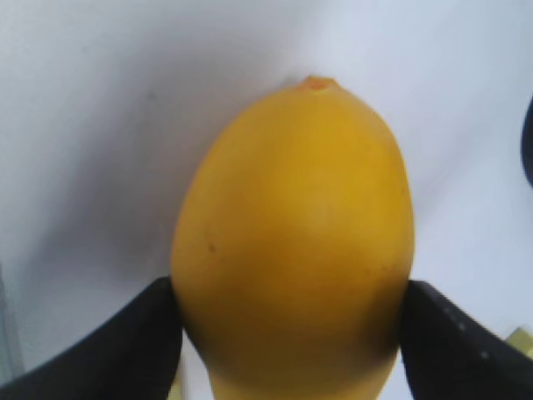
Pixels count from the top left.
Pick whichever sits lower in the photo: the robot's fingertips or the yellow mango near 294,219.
the robot's fingertips
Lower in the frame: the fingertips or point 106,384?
point 106,384
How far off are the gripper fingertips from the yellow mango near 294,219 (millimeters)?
approx. 41 mm
